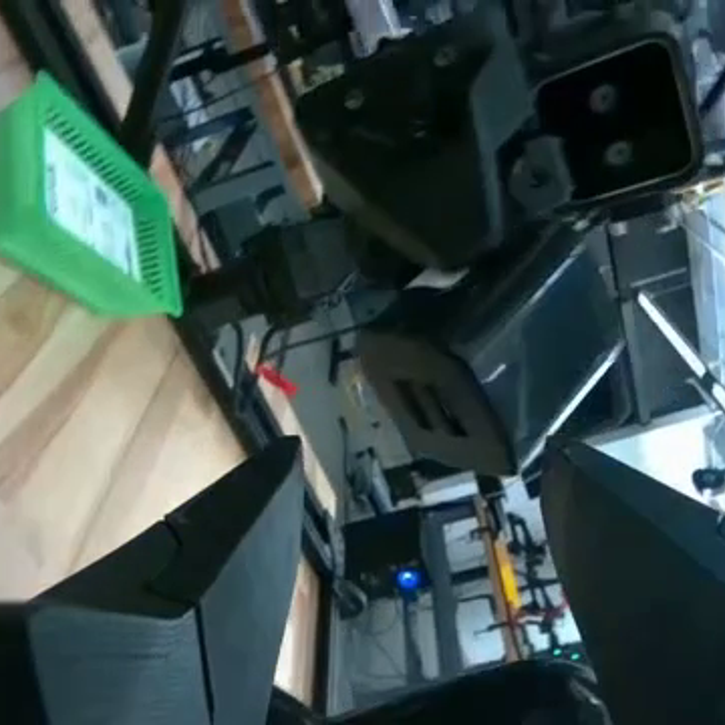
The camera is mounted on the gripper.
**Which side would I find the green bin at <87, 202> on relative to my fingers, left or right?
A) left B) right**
A

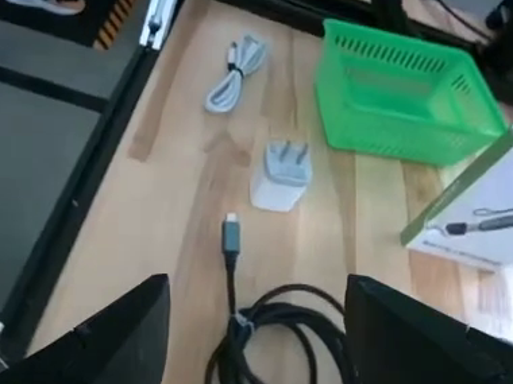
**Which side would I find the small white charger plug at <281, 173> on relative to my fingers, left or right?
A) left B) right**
B

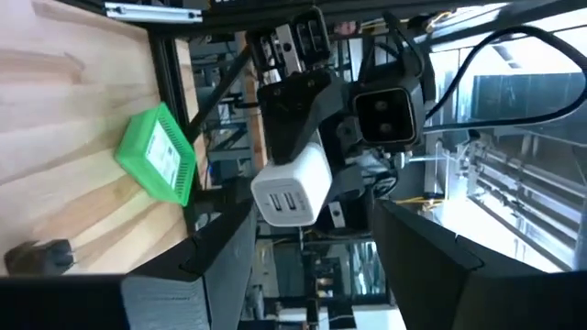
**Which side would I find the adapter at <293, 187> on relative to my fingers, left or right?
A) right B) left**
B

